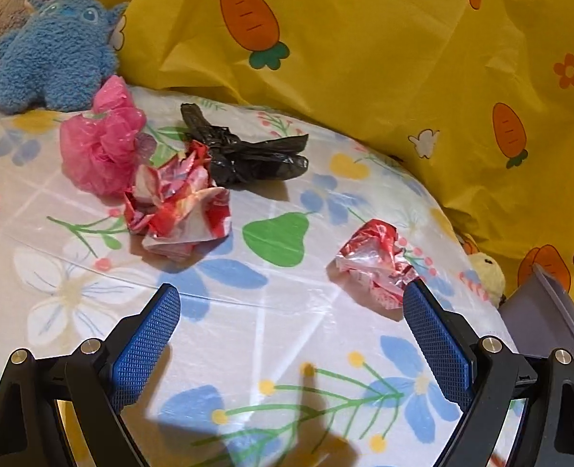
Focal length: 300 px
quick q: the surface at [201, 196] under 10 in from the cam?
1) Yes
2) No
1

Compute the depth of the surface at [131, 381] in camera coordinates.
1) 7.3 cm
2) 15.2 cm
1

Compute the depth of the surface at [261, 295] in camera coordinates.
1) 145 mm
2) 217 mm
2

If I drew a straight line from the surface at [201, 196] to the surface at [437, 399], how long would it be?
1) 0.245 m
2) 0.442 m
1

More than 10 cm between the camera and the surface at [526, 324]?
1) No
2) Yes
2

